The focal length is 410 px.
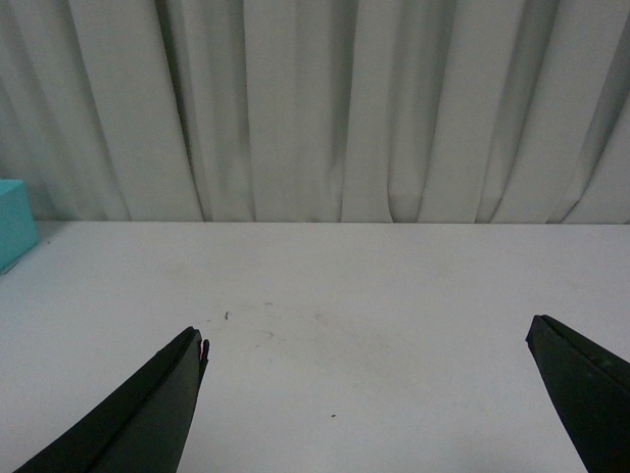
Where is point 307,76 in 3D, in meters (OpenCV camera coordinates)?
(-0.009, -0.207, 0.523)

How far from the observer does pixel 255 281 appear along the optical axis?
0.551m

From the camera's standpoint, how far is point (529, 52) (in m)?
0.509

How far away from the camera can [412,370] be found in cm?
41.9

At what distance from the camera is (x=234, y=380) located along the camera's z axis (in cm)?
40.9

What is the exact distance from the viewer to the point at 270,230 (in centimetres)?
66.5

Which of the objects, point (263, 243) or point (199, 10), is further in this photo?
point (263, 243)

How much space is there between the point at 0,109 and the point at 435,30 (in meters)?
0.588

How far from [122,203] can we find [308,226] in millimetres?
297

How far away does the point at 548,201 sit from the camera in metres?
0.596

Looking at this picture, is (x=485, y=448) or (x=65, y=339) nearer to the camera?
(x=485, y=448)

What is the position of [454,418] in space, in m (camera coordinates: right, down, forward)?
(0.128, 0.166, 0.368)

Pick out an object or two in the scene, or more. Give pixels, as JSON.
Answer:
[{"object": "bin", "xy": [9, 229]}]

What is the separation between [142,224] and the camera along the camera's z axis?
2.263 feet

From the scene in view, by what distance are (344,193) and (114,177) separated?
13.72 inches

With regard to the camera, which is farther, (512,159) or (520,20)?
(512,159)

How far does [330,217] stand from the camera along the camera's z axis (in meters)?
0.636

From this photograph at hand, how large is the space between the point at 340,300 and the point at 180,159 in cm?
30.5
